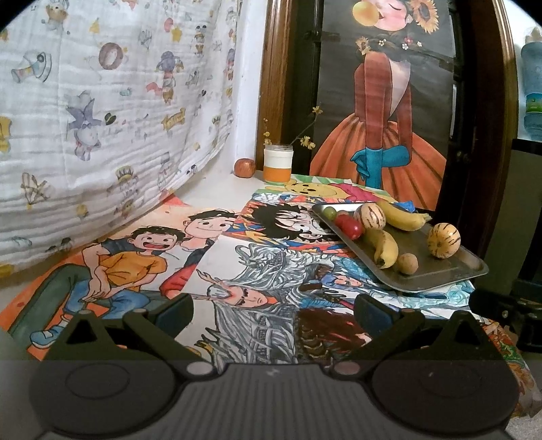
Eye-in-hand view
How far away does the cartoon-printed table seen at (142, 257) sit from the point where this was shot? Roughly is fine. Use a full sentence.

The camera sees the cartoon-printed table seen at (142, 257) at a depth of 259 mm.

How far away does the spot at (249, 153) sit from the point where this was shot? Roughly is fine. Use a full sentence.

The camera sees the spot at (249, 153) at a depth of 778 mm.

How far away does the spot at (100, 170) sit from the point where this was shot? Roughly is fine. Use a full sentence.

The camera sees the spot at (100, 170) at a depth of 222 mm.

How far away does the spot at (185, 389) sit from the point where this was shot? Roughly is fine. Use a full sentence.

The camera sees the spot at (185, 389) at a depth of 50 mm.

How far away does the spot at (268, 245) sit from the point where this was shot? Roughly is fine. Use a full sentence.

The camera sees the spot at (268, 245) at a depth of 319 mm.

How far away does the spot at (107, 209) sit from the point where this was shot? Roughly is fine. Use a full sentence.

The camera sees the spot at (107, 209) at a depth of 245 mm.

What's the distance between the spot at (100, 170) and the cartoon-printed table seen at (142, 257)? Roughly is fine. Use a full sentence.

The estimated distance from the cartoon-printed table seen at (142, 257) to the spot at (100, 170) is 112 mm.

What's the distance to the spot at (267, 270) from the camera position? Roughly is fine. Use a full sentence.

From where the picture was taken, the spot at (267, 270) is about 263 mm away.

